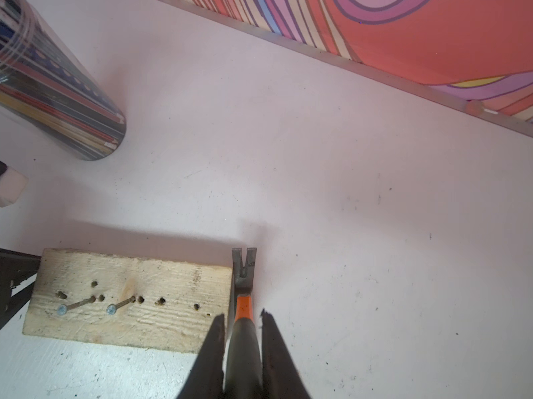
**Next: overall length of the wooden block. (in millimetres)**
Around 197 mm

